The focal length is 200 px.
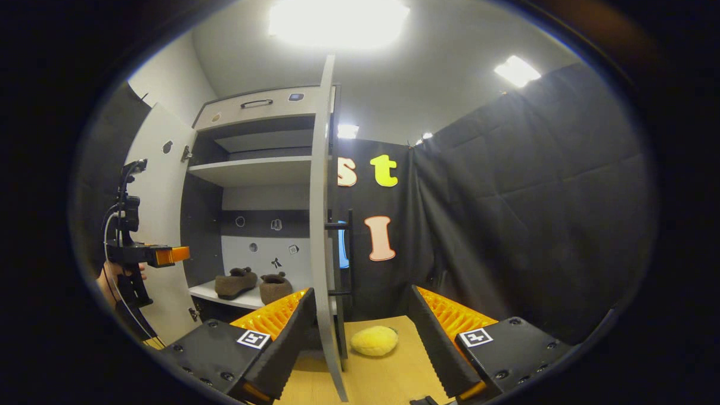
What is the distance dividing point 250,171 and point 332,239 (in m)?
0.376

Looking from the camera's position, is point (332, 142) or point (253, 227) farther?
point (253, 227)

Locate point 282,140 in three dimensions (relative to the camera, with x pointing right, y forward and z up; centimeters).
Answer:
(-29.8, 65.3, 27.3)

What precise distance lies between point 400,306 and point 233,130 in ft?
4.788

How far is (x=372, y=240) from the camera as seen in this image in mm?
1215

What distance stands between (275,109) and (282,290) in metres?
0.605

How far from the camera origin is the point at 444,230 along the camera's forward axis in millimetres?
1034

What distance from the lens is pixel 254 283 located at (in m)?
0.527

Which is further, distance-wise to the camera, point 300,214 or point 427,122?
point 427,122

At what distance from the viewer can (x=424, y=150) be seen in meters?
1.306

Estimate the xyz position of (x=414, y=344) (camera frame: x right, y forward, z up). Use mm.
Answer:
(219, 539, -646)

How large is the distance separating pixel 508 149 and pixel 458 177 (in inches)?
14.32

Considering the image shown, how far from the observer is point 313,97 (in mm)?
518

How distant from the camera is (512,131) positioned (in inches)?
23.80

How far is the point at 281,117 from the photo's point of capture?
1.633 ft

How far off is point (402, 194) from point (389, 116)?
30.82 inches

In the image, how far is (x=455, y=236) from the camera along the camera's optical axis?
3.117 ft

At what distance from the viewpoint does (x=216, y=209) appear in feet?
2.070

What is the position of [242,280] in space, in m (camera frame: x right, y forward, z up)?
(-0.361, 0.453, -0.266)

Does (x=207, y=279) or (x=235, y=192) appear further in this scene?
(x=235, y=192)

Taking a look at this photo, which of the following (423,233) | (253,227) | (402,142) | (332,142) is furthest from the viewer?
(402,142)

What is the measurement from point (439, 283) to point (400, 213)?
0.608 m

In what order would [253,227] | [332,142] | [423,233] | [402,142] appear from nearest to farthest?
[332,142], [253,227], [423,233], [402,142]
